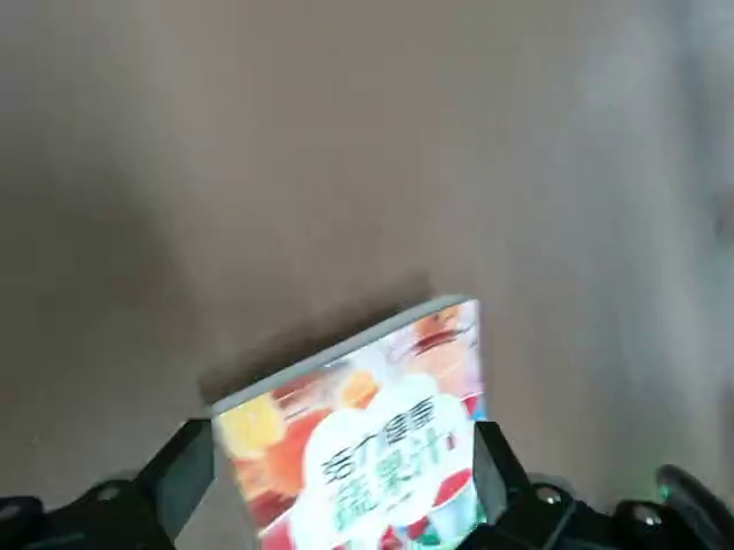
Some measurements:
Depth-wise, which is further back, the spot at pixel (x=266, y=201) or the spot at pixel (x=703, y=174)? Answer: The spot at pixel (x=703, y=174) is further away.
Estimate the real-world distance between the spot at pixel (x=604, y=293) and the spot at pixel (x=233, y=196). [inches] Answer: Just about 15.1 inches.
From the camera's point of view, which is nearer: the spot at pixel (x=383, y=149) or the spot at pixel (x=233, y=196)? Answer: The nearer one is the spot at pixel (x=233, y=196).
